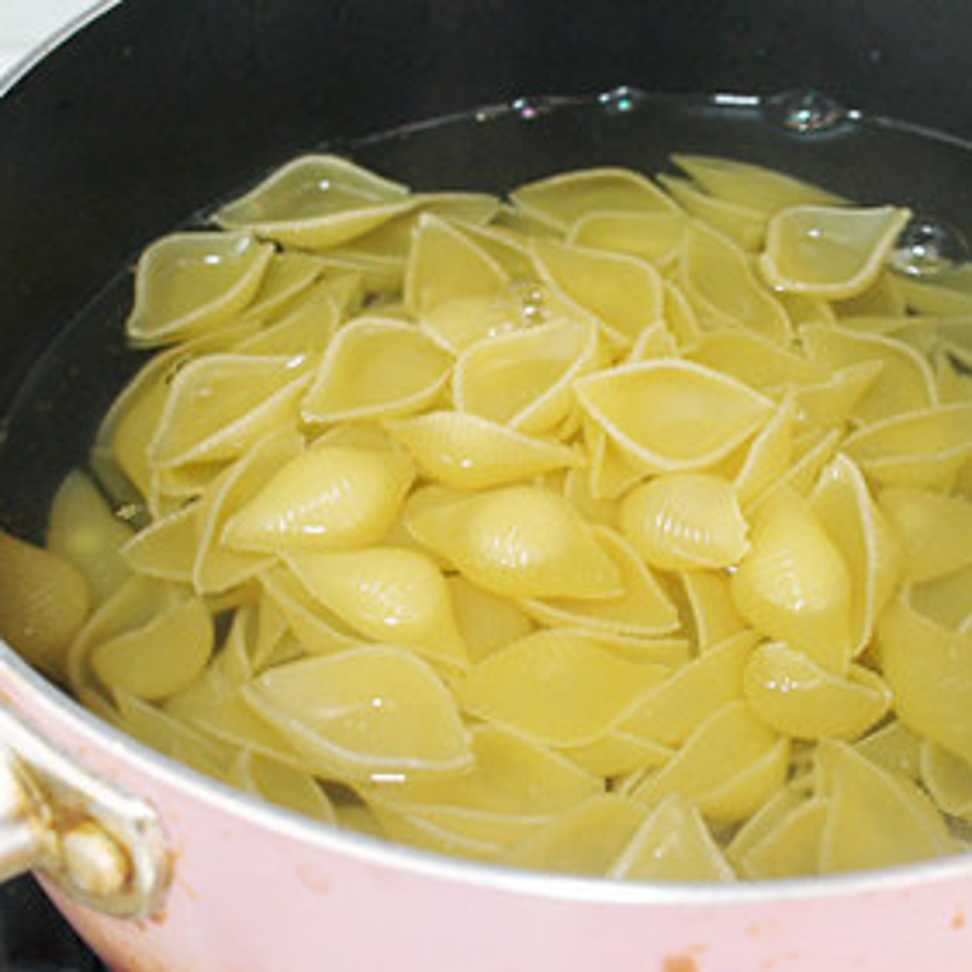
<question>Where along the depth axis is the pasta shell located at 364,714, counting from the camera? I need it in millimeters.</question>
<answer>400 millimeters</answer>
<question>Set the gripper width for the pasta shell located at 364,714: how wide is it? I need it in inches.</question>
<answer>0.6 inches</answer>
